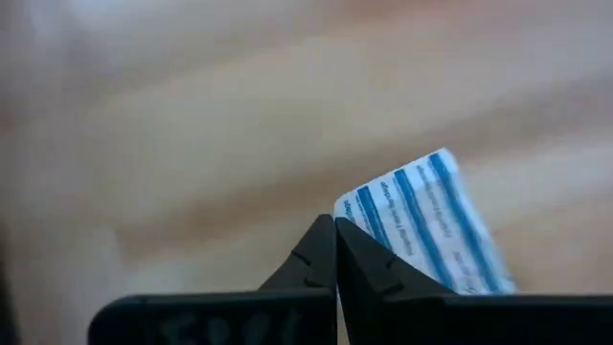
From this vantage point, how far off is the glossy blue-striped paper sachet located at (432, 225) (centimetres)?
12.0

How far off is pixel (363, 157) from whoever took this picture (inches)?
4.9

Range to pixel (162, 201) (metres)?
0.122

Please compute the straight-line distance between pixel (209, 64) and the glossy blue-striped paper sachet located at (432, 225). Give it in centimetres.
11.0

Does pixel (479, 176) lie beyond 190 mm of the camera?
No.

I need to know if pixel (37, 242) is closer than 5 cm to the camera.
No.

